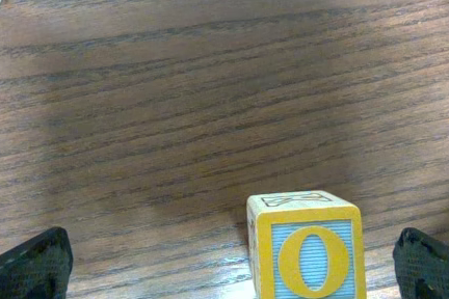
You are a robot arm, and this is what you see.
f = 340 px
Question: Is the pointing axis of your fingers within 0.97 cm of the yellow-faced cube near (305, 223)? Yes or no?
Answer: no

